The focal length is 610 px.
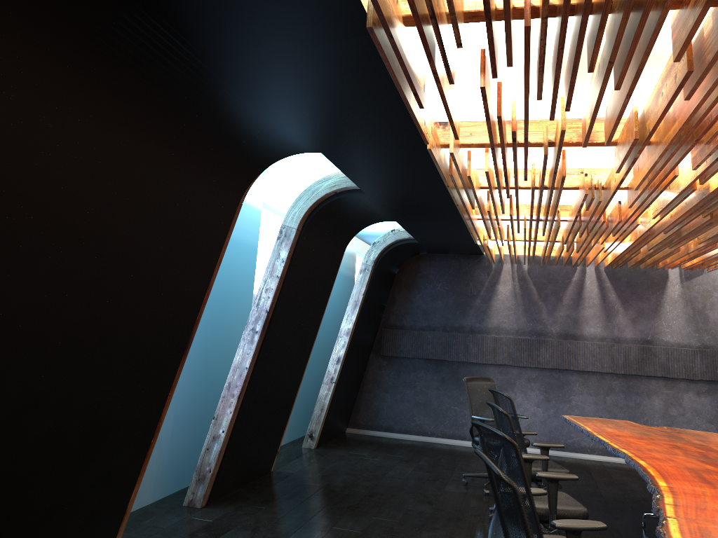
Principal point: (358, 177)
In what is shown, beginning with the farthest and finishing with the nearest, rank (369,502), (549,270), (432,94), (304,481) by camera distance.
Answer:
(549,270) → (304,481) → (369,502) → (432,94)

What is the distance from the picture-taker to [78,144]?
10.3 ft

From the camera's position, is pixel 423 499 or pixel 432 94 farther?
pixel 423 499

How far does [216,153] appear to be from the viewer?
14.0ft

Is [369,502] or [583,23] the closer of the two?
[583,23]

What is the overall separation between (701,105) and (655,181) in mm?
1760

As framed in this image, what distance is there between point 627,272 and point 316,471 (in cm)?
577

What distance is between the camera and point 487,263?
10453 mm

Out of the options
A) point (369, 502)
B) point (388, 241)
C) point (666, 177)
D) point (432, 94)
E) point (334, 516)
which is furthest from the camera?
point (388, 241)

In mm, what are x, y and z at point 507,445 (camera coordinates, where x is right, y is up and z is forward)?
(813, -1477, 3372)

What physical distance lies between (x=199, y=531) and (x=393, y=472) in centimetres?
320

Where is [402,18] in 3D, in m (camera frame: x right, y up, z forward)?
(0.20, 0.71, 2.77)

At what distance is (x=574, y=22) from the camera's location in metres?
2.62

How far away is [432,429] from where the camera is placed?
10023 mm

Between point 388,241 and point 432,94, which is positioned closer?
point 432,94

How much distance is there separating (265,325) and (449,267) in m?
5.19

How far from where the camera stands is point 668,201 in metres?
5.20

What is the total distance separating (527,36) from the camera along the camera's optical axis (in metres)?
2.48

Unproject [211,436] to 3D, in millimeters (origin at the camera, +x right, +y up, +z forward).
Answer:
(-1407, -2473, 5862)

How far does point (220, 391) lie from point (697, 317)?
23.7ft

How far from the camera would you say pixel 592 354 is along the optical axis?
9.68 meters

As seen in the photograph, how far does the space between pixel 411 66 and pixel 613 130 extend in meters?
1.35

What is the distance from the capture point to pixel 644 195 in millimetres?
5106
